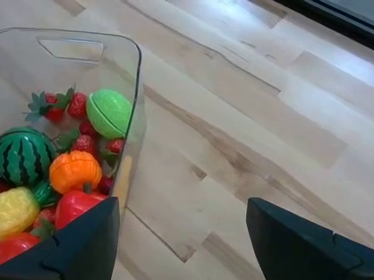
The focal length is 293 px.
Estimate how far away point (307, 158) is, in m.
0.321
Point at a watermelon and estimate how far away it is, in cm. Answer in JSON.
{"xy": [24, 154], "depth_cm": 29.1}
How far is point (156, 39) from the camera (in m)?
0.414
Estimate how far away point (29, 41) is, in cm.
31.0
